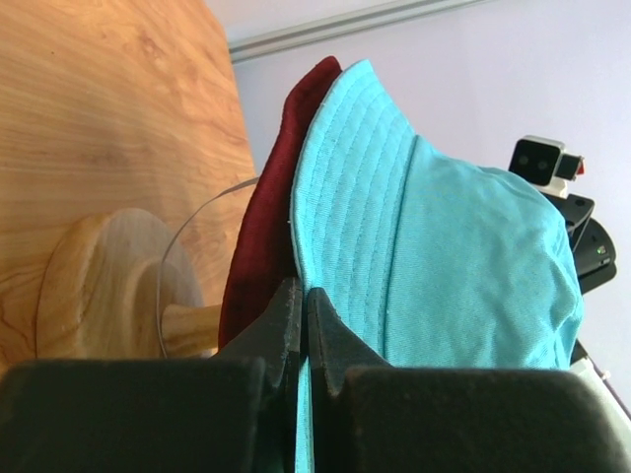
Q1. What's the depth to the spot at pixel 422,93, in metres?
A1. I'd say 0.804 metres.

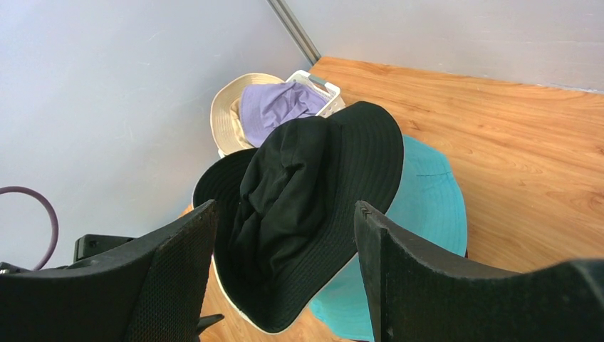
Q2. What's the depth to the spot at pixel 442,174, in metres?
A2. I'd say 0.325 metres.

